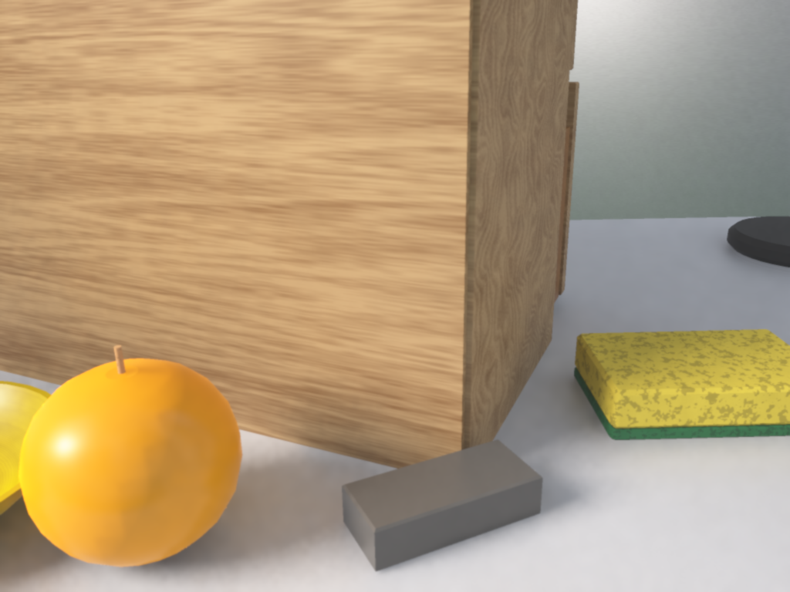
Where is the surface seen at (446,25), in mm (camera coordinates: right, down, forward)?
(18, -94, 242)

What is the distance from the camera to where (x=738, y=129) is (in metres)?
2.878

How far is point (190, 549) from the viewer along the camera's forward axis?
0.267 m

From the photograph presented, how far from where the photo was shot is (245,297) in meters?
0.320

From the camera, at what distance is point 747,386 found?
1.073 ft

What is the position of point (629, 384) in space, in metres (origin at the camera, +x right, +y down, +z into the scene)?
(0.112, 0.042, 0.331)

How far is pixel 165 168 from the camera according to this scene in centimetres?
31.5

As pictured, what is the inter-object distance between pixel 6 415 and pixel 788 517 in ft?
1.147

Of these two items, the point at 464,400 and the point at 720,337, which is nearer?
the point at 464,400

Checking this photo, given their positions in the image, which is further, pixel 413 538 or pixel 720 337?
pixel 720 337

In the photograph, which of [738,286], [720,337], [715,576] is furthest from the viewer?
[738,286]

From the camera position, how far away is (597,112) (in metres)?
3.070

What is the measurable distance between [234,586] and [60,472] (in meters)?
0.073

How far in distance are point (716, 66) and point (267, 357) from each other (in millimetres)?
3020

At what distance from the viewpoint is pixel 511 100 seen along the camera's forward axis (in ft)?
0.949

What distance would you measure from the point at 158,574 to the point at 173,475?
1.95 inches

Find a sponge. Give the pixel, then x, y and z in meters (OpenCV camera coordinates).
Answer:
(687, 383), at (0.139, 0.042, 0.331)

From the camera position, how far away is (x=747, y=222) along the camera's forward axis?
25.47 inches
